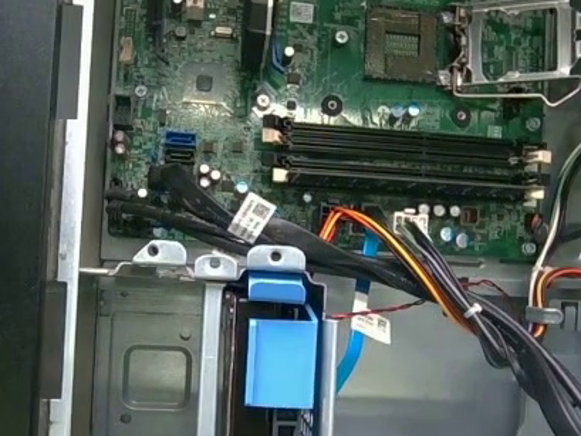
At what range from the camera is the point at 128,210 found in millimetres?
281

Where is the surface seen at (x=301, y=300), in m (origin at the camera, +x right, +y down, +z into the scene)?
(0.003, 0.024, 0.163)

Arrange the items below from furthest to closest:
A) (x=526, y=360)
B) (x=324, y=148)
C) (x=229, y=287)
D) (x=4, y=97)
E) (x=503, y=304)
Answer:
(x=503, y=304) → (x=324, y=148) → (x=526, y=360) → (x=229, y=287) → (x=4, y=97)

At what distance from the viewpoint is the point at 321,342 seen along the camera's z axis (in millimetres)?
176

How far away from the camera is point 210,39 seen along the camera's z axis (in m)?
0.319

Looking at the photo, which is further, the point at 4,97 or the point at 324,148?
the point at 324,148

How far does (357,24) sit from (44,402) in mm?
266

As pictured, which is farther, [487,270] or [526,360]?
[487,270]

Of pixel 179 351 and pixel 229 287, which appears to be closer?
pixel 229 287

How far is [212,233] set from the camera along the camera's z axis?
247 mm

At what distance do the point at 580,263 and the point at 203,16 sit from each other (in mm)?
260

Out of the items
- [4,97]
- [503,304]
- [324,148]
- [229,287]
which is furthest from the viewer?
[503,304]

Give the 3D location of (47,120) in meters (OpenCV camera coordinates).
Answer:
(-0.064, -0.026, 0.147)

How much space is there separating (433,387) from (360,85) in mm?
180

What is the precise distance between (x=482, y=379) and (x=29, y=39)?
300 mm

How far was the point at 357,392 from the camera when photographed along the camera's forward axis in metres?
0.325

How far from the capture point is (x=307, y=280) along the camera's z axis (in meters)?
0.169

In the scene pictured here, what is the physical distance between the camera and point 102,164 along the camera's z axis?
292mm

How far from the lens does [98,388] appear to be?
30.0 centimetres

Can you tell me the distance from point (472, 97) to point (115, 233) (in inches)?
8.44

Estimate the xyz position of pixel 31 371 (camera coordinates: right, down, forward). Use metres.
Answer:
(-0.067, 0.040, 0.140)

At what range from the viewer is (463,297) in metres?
0.264

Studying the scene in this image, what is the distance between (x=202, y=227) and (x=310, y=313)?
91 millimetres
